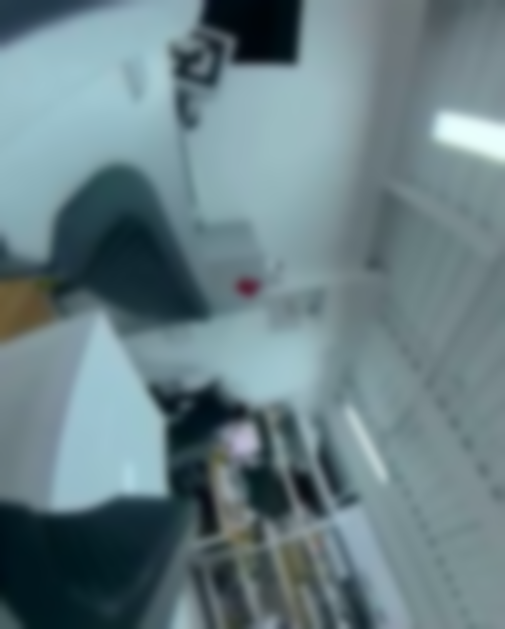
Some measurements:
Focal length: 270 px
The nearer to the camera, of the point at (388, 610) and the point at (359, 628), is the point at (359, 628).
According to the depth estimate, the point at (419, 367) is 260 centimeters from the camera.
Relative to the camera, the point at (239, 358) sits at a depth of 341 centimeters.
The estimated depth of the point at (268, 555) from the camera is 239 centimeters.
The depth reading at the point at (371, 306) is 331 centimeters.
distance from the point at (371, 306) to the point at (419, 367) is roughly 102 centimeters
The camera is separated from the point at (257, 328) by 321 centimeters.
